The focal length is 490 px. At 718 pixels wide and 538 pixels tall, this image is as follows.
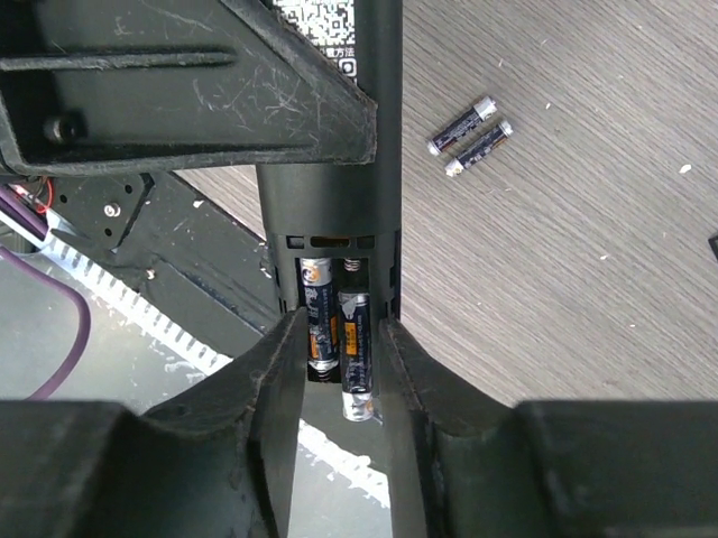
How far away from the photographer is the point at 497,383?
335 millimetres

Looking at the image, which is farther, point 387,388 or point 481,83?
point 481,83

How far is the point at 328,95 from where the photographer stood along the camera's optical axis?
10.9 centimetres

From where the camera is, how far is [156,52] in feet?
0.35

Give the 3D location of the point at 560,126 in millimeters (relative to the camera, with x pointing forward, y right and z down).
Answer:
(267, 110, -79)

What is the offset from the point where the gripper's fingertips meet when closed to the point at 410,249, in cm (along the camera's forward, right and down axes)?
(16.3, 3.8, -3.0)

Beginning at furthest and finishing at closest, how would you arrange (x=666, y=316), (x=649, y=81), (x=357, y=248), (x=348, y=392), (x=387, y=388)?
1. (x=666, y=316)
2. (x=649, y=81)
3. (x=348, y=392)
4. (x=357, y=248)
5. (x=387, y=388)

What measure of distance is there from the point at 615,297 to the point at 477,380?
10.4 centimetres

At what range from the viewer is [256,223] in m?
0.33

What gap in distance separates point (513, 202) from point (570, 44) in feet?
0.29

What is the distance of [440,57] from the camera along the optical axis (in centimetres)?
26.7

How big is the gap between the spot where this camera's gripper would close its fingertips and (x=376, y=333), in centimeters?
1.1

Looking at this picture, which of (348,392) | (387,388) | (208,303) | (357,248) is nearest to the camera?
(387,388)

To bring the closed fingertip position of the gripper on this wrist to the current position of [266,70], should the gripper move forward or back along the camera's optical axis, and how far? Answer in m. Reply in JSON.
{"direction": "back", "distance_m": 0.042}

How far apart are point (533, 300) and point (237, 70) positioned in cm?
25.1

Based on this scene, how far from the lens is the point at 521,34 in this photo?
255 mm

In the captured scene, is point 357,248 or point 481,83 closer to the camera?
point 357,248

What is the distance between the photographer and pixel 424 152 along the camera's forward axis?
11.35 inches

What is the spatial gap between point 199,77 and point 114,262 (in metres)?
0.29

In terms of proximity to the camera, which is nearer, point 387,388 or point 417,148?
point 387,388

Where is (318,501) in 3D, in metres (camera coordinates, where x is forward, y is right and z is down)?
(0.411, -0.035, 0.199)

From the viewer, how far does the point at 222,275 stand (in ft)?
1.14

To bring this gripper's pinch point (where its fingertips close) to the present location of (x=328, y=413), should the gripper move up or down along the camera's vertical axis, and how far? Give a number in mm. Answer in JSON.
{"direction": "down", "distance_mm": 93}

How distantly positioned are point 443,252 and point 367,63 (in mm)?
206

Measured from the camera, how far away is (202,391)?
0.09 meters

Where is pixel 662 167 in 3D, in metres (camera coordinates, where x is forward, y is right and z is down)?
(0.264, 0.165, -0.055)

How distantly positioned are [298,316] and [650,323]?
0.25m
